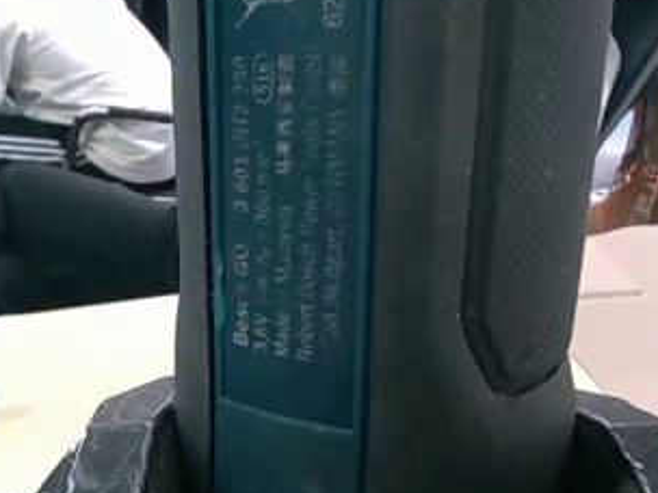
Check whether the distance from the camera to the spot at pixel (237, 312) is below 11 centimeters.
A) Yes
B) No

A

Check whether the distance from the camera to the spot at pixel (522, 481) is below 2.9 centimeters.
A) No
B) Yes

A

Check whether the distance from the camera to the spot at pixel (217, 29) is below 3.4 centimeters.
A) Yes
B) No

B

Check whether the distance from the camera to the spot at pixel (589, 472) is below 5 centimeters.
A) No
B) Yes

A

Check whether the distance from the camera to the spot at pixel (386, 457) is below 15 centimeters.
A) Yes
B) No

A

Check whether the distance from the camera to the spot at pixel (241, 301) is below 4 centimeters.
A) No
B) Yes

A

